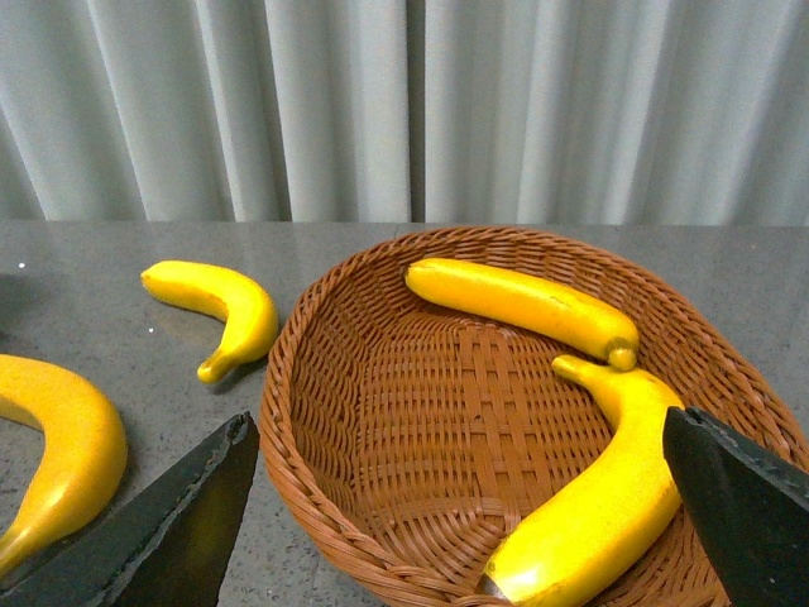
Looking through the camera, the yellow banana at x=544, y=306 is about 370 millimetres away.
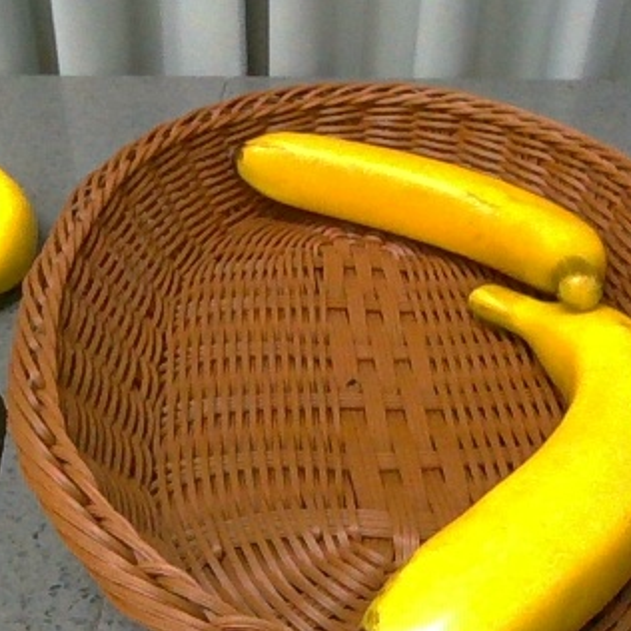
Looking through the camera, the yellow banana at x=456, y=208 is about 371 millimetres away.
